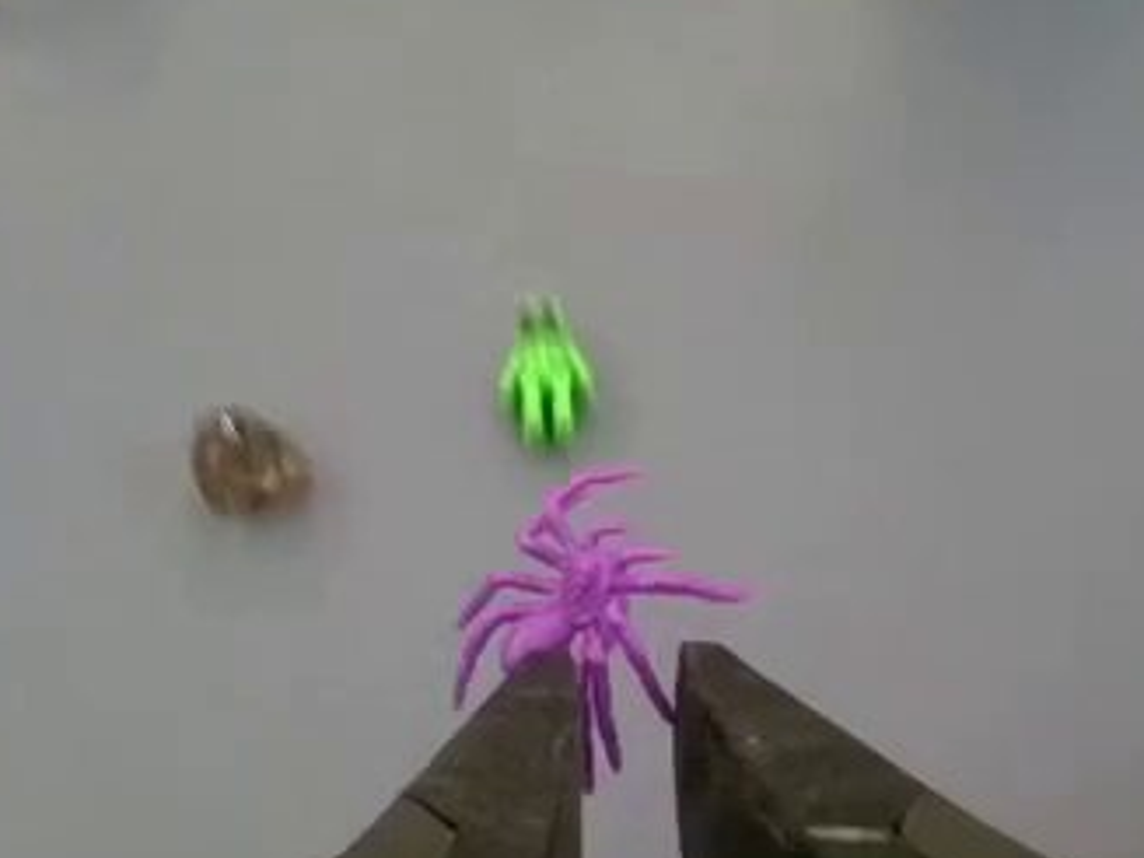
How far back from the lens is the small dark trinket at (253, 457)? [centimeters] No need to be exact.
Looks like 23 cm.
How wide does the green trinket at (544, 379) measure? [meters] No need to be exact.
Around 0.02 m, I'd say.
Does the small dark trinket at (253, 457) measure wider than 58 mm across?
nope
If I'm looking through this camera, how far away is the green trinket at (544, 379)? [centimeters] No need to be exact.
Close to 24 cm.
